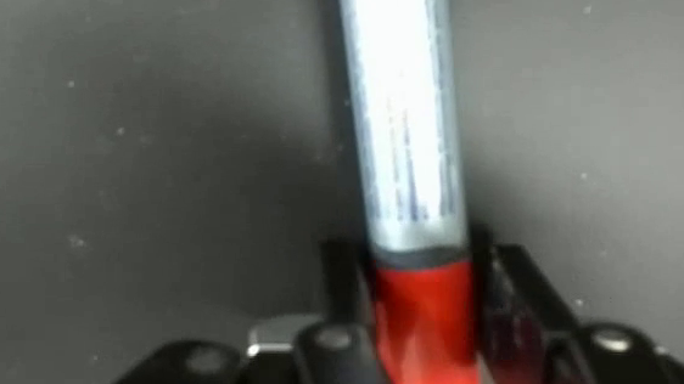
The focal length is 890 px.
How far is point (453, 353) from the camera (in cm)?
16.1
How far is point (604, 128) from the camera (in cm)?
17.0
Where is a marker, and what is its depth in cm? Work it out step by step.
Location: (402, 137)
Edges: (352, 100), (451, 93)
Size in the image = √((451 − 352)² + (100 − 93)²) = 99 px
Real size ≈ 1.7 cm
Distance = focal length × real size ÷ size in the image = 890 × 1.7 ÷ 99 = 15.3 cm
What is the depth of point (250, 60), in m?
0.163
